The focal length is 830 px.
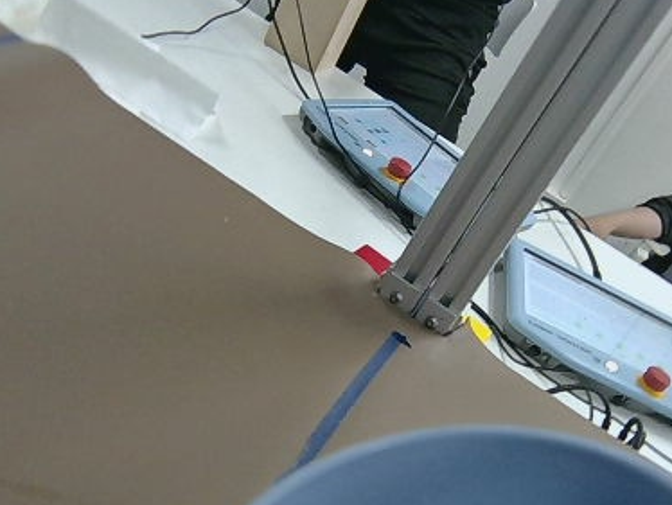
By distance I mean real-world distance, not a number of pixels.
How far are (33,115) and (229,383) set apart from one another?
275 mm

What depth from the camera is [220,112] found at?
1024 mm

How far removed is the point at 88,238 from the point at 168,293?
6.3 cm

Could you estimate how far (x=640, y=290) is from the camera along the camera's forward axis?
115.8cm

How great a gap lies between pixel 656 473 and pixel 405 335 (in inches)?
17.04

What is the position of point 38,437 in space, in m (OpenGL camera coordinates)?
(-0.140, -0.088, -0.401)

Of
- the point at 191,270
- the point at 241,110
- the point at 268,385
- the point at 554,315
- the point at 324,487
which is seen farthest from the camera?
the point at 241,110

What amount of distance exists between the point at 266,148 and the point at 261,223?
36.2 cm

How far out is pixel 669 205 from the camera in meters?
1.734

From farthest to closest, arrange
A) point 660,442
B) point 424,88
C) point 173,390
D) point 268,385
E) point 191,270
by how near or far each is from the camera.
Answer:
point 424,88
point 660,442
point 191,270
point 268,385
point 173,390

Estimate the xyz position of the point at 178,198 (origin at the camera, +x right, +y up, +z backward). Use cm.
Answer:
(-11.6, 4.0, -62.7)

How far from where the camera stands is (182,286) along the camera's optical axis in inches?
21.42

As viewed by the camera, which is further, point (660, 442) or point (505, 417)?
point (660, 442)

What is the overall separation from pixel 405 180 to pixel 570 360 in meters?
0.304

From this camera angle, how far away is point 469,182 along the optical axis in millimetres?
572

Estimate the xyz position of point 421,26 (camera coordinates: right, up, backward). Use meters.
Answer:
(0.157, 0.413, -1.528)

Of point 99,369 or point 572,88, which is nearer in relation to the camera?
point 99,369

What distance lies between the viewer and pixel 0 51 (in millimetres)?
687

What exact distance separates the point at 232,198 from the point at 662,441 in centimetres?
52.8

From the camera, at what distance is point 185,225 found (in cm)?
60.3

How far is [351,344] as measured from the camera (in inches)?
22.60

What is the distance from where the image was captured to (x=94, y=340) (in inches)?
18.51
